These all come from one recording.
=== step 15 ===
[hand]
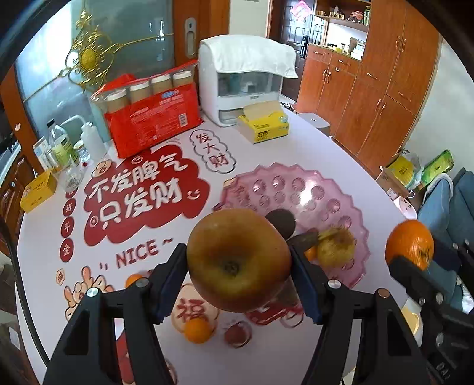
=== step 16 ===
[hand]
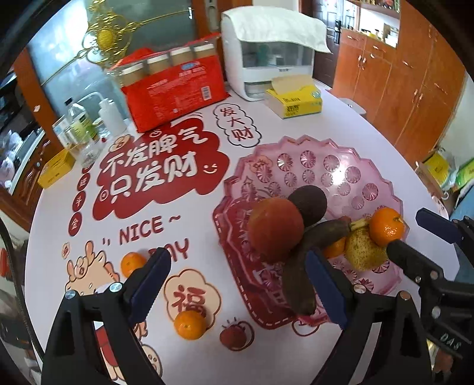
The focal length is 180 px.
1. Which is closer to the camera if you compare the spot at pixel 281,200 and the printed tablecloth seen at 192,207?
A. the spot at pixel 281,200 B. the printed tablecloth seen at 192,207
A. the spot at pixel 281,200
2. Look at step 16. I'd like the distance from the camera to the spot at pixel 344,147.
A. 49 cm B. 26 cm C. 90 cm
B. 26 cm
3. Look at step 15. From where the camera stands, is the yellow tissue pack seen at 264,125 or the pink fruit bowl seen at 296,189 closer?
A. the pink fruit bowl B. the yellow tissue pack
A. the pink fruit bowl
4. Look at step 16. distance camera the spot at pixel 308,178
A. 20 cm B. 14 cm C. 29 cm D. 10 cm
C. 29 cm
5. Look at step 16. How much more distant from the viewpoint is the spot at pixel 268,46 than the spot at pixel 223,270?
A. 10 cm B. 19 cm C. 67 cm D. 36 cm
A. 10 cm
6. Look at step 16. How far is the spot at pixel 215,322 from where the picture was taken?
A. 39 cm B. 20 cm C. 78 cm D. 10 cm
B. 20 cm
